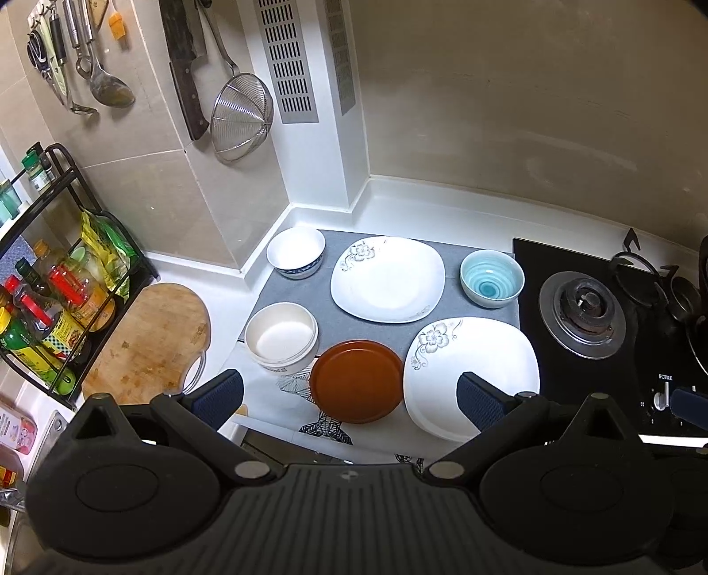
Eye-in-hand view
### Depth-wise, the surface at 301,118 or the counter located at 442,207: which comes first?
The surface at 301,118.

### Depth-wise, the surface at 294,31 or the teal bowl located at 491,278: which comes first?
The surface at 294,31.

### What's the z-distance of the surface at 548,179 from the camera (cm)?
Approx. 61.4 cm.

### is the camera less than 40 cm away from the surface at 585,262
No.

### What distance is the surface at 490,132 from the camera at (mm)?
Approx. 588 mm.

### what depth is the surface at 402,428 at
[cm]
Approx. 46.1 cm.

